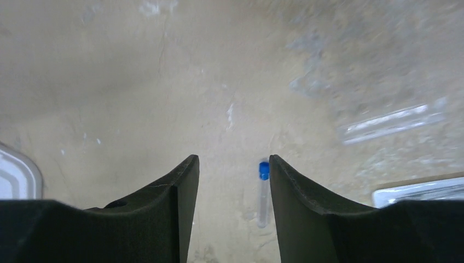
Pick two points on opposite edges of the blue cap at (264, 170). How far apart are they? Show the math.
Actual size ≈ 2.0 cm
Opposite edges: (264, 161), (264, 179)
Size in the image = 179 − 161 = 18 px
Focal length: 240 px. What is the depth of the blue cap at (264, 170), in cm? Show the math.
Depth = focal length × actual size / size in the image = 240 × 2.0 / 18 = 26.7 cm
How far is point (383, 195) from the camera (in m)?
0.239
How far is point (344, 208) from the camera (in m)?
0.067
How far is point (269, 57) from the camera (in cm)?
22.6
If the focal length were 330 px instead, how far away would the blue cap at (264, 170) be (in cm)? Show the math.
Depth = focal length × actual size / size in the image = 330 × 2.0 / 18 = 36.7 cm
